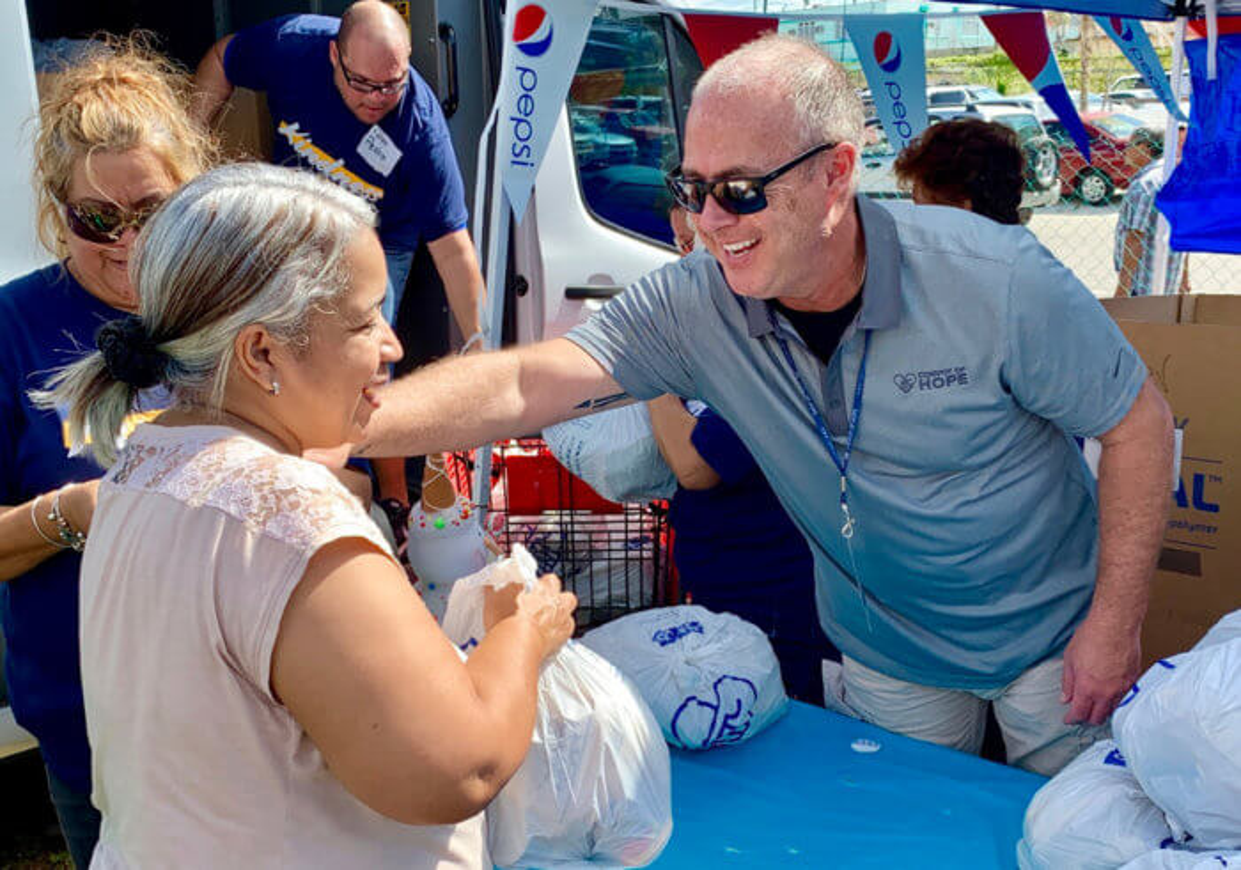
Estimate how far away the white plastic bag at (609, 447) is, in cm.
282.4
